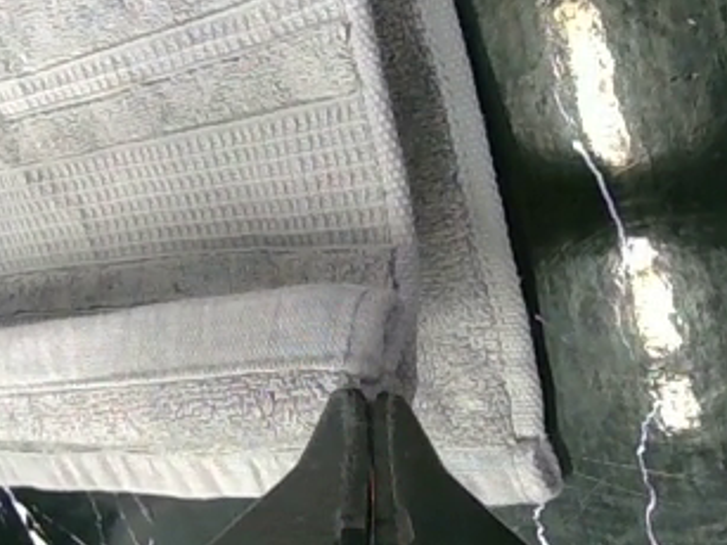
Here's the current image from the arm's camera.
the towel seen at [43, 72] distance from point [619, 93]	14.7 centimetres
further back: point [496, 446] or the towel seen at [43, 72]	the towel seen at [43, 72]
range to point [131, 174]	23.2 centimetres
point [72, 399] vs point [593, 361] nearer	point [593, 361]
